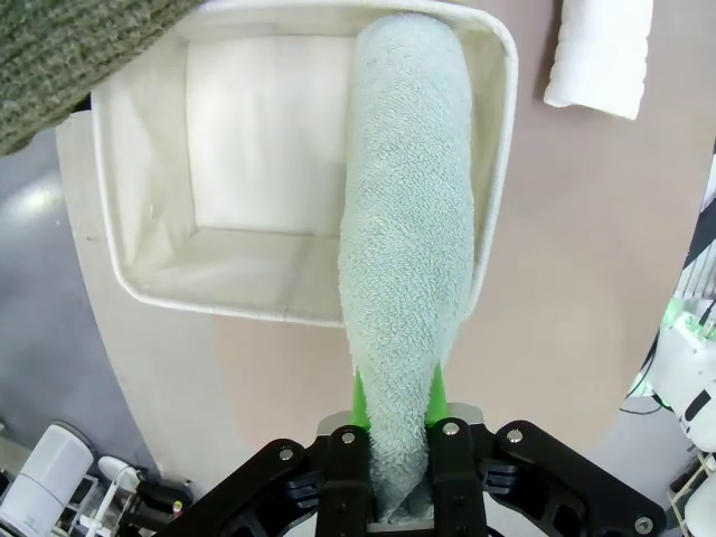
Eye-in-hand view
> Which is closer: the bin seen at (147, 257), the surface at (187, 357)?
bin seen at (147, 257)
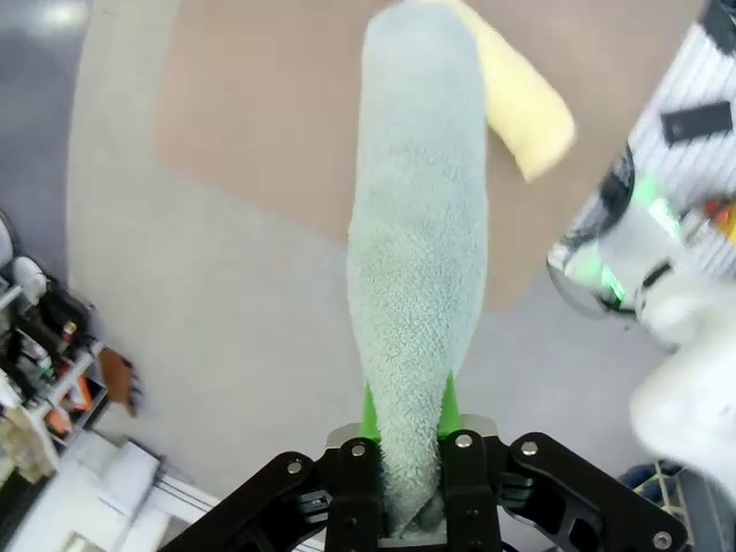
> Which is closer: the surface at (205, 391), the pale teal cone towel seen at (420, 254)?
pale teal cone towel seen at (420, 254)
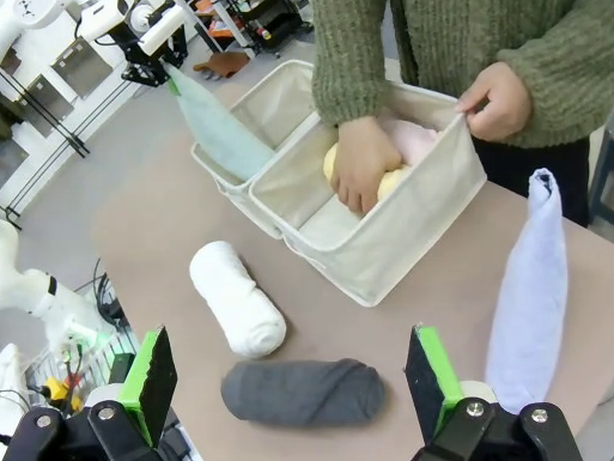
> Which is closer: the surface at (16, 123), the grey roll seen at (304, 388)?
grey roll seen at (304, 388)
